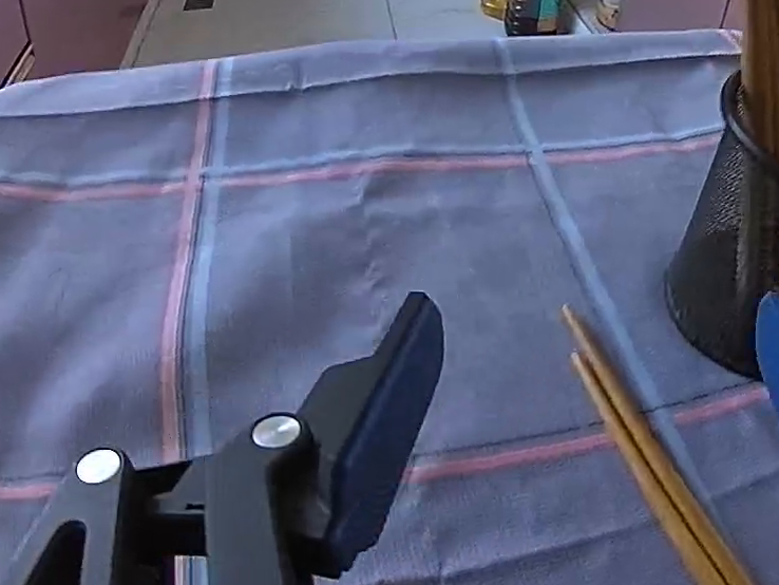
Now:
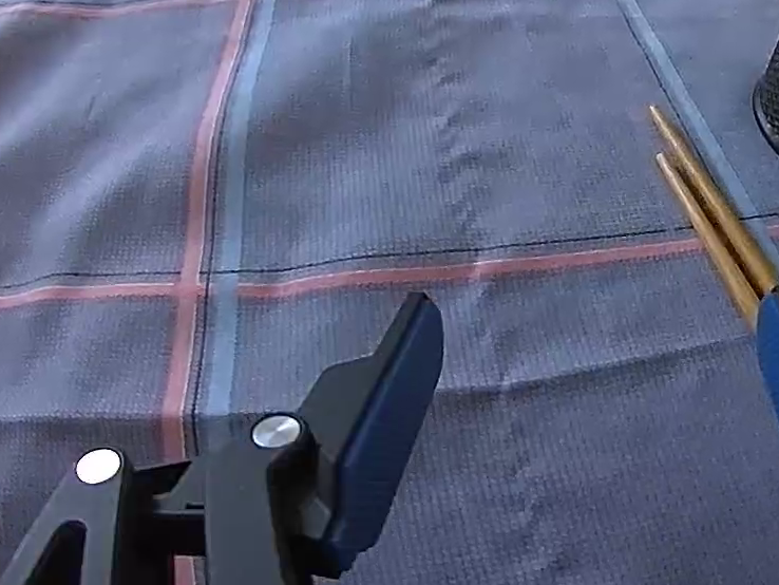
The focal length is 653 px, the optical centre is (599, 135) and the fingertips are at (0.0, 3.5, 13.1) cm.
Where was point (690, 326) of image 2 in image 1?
[602, 514]
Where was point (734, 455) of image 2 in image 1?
out of view
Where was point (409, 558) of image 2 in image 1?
out of view
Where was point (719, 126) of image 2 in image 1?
[631, 316]
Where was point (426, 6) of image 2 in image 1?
[358, 203]
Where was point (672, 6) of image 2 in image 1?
[590, 186]
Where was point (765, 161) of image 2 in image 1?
[674, 347]
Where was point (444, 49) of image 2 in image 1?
[376, 250]
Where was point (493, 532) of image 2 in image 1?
out of view
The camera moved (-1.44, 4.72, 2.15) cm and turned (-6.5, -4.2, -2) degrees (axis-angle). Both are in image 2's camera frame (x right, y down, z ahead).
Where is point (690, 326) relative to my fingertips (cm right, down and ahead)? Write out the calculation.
Same point in image 1: (602, 514)
Lens distortion: too large to triangulate
Depth ≈ 17.3 cm
Right of the camera ≈ 2.5 cm
Down from the camera ≈ 5.3 cm
From the fingertips = (right, down, depth) - fingertips = (2.5, 5.3, 17.3) - (0.0, 3.5, 13.1) = (2.5, 1.8, 4.2) cm
Would the fingertips close on that exact spot? no
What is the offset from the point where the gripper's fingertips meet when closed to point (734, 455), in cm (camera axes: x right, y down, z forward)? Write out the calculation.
Same point in image 1: out of view, so can't triangulate
Depth ≈ 14.6 cm
Right of the camera ≈ 3.4 cm
Down from the camera ≈ 8.0 cm
From the fingertips = (right, down, depth) - fingertips = (3.4, 8.0, 14.6) - (0.0, 3.5, 13.1) = (3.4, 4.5, 1.5) cm
Would the fingertips close on that exact spot? no
